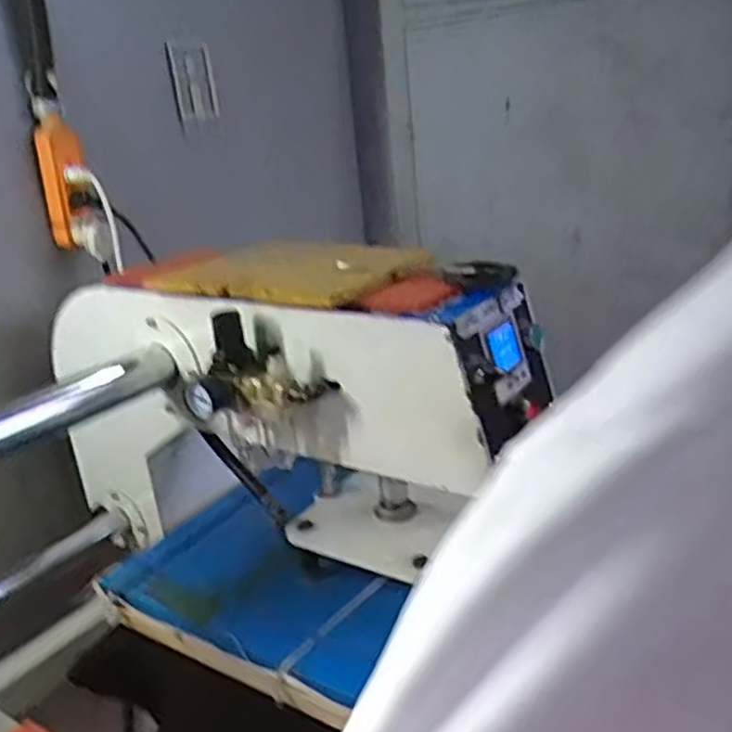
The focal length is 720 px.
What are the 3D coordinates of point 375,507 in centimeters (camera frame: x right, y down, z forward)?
(1.1, 16.3, 82.2)

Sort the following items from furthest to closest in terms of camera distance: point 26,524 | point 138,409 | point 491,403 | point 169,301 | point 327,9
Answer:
point 327,9 > point 26,524 > point 138,409 > point 169,301 > point 491,403

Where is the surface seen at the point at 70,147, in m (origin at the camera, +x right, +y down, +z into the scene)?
(-0.419, -0.309, 1.042)

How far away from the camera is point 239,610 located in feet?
2.647

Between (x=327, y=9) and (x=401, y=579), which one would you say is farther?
(x=327, y=9)

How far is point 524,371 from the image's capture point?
0.698 m

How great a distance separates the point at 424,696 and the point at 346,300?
18.23 inches

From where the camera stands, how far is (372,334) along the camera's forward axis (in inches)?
26.07

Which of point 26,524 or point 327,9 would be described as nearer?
point 26,524

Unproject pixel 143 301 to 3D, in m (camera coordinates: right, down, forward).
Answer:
(-0.250, -0.072, 0.820)

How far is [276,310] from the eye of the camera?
0.709 meters

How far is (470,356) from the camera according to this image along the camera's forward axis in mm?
625

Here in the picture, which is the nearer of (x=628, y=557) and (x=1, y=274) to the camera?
(x=628, y=557)

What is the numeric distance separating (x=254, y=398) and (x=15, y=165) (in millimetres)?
561

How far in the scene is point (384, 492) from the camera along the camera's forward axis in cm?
81.9

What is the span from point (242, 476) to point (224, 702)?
292 millimetres

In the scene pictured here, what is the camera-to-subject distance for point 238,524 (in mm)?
925

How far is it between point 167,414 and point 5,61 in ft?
1.729

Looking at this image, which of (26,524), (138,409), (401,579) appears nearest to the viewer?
(401,579)

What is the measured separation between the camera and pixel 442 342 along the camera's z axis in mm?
619

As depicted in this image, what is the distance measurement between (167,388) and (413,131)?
1.093 meters

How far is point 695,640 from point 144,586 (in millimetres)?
664

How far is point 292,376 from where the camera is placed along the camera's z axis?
72.5cm
